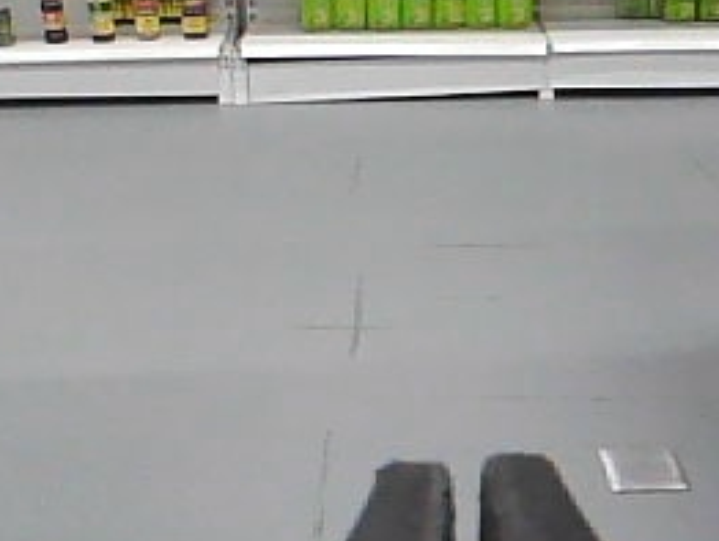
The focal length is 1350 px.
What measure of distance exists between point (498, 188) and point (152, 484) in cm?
142.0

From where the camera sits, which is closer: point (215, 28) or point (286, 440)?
point (286, 440)

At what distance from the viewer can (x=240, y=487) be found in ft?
6.522

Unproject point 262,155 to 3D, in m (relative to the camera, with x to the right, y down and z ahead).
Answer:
(-0.249, -0.295, 3.475)

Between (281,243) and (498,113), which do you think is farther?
(498,113)

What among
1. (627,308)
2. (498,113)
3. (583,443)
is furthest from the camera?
(498,113)

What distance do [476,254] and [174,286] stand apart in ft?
2.022

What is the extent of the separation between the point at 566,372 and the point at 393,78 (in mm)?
1775

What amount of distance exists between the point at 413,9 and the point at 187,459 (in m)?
2.204

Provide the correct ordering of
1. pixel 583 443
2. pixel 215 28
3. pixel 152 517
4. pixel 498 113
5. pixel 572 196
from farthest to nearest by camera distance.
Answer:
pixel 215 28 → pixel 498 113 → pixel 572 196 → pixel 583 443 → pixel 152 517

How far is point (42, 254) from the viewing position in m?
2.879

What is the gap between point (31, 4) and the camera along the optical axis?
4.125 m

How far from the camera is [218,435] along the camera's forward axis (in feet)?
6.977

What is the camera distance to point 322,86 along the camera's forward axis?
3905 mm

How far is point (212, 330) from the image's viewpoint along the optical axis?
249.1cm

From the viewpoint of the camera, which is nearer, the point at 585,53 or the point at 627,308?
the point at 627,308

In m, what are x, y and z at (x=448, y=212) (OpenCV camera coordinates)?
(0.199, -0.129, 3.033)

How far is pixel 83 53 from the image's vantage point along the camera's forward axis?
3.889 metres

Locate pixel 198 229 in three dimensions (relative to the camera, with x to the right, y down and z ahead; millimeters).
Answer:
(-350, -90, 2989)

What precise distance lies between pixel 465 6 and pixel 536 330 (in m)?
1.765

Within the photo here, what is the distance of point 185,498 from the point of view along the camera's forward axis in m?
1.962

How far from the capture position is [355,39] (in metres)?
3.922

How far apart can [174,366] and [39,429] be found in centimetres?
27.9
